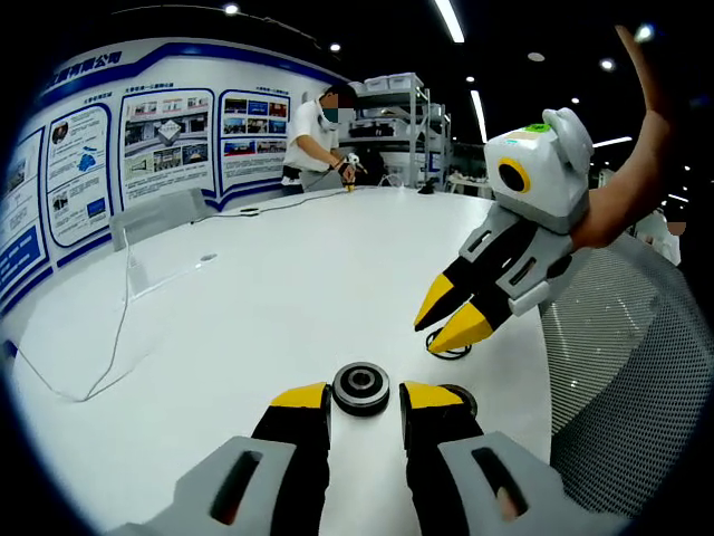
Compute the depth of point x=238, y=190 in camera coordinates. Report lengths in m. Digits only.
2.10
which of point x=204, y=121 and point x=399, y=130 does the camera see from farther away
point x=399, y=130
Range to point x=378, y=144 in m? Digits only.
2.52
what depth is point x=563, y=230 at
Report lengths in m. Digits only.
0.11
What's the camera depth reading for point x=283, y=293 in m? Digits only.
0.31
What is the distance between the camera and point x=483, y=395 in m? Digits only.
0.16
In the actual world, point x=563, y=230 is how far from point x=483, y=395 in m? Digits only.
0.14
